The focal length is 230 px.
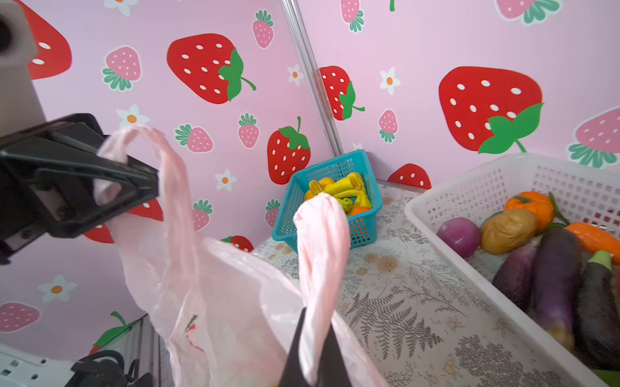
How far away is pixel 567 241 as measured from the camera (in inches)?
12.89

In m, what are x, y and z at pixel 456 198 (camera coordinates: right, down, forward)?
(0.287, 0.009, 0.454)

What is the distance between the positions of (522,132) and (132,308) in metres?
0.99

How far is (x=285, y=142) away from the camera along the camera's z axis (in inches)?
31.37

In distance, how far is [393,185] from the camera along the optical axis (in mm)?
754

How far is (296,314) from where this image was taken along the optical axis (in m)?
0.14

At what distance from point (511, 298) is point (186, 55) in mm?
806

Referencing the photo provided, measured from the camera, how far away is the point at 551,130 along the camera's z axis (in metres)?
0.39

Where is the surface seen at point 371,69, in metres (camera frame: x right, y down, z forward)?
(0.166, -0.313, 0.619)

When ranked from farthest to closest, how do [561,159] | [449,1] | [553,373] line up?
[449,1]
[561,159]
[553,373]

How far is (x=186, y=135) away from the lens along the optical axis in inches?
25.13

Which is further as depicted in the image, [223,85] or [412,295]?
[223,85]

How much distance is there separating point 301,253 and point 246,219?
70.8cm

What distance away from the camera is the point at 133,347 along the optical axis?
1.927 feet

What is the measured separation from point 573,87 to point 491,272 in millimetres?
295

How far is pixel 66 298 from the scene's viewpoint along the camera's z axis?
577 millimetres

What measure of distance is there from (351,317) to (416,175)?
429mm

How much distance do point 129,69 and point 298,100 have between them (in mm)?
454

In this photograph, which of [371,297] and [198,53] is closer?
[371,297]

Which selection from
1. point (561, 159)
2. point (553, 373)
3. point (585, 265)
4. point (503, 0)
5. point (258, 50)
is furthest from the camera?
point (258, 50)

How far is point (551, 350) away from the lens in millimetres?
211

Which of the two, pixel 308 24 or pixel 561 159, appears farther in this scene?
pixel 308 24

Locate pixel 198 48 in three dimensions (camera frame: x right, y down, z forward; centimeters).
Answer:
(-29.3, -35.9, 61.6)
